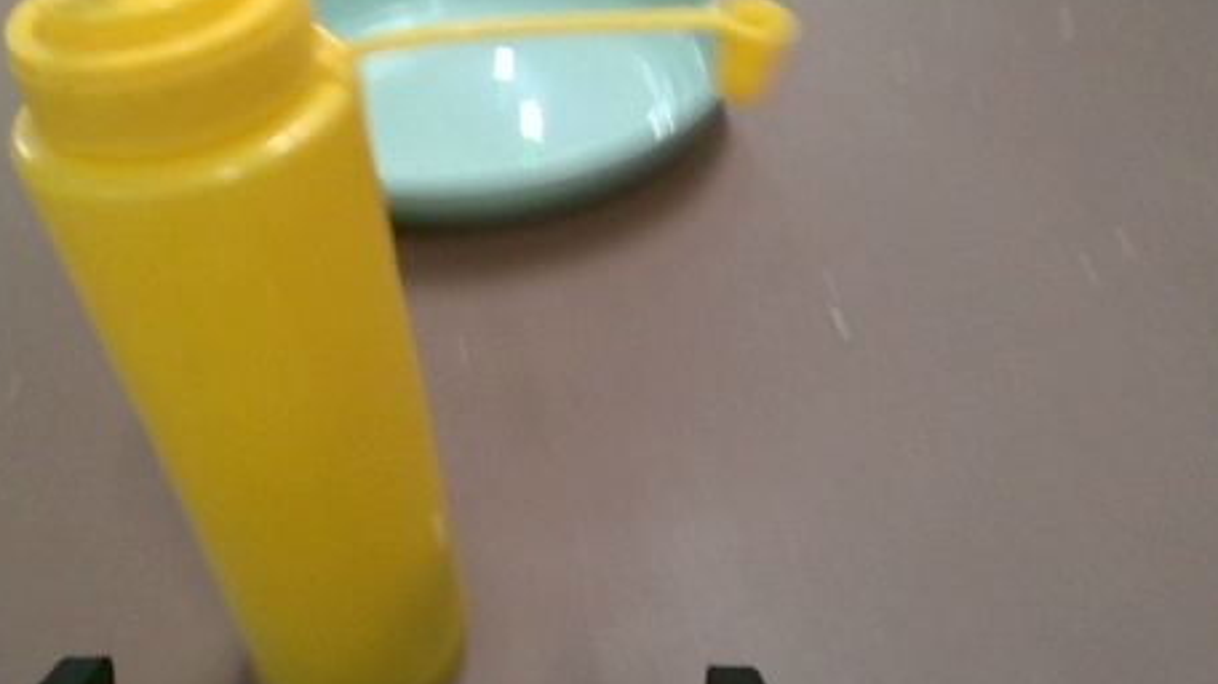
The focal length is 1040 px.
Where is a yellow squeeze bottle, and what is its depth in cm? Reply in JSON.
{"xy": [193, 161], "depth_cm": 12.2}
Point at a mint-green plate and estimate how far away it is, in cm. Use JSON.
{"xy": [490, 132], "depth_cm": 38.3}
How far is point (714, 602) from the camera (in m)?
0.23
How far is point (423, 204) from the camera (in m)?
0.33
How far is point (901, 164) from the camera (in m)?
0.35
